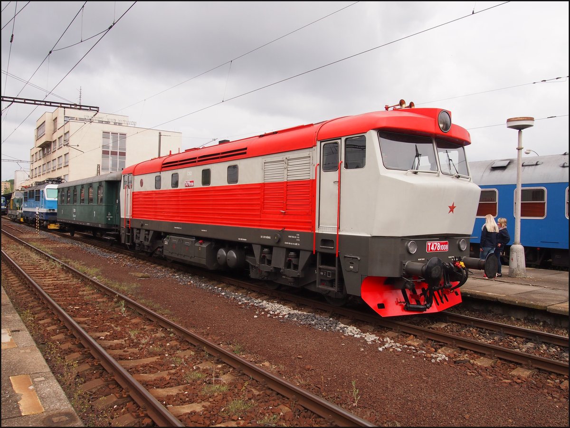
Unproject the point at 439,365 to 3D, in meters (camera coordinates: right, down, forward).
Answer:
(2.23, 2.17, 5.86)

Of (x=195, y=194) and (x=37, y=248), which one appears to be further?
(x=37, y=248)

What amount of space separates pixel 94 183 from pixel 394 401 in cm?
1975

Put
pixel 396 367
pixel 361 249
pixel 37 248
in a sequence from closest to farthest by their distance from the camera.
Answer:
pixel 396 367 → pixel 361 249 → pixel 37 248

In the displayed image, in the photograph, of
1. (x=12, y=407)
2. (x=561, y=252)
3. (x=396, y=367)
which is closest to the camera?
(x=12, y=407)

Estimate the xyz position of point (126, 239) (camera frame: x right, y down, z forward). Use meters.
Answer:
(-6.37, 1.01, 16.34)

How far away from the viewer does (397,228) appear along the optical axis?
22.4ft

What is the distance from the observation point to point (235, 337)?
22.7ft

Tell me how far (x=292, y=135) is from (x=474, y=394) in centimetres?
570

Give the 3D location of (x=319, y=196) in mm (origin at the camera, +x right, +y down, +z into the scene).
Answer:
(671, -329, 7812)

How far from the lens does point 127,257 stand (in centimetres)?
1641

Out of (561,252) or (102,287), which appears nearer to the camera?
(102,287)

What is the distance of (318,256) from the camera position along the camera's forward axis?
7.79 m

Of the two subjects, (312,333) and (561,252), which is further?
(561,252)

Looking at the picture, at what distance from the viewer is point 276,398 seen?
4758mm

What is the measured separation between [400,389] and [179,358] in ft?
10.3

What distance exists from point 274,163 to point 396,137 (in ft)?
9.15

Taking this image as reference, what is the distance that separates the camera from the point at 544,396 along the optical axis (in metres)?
4.95

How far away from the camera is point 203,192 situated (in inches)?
448

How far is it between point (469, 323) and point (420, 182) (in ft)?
9.30

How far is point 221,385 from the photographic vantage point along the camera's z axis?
16.7ft

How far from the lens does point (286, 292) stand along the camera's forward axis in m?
9.62

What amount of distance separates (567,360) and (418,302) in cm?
232
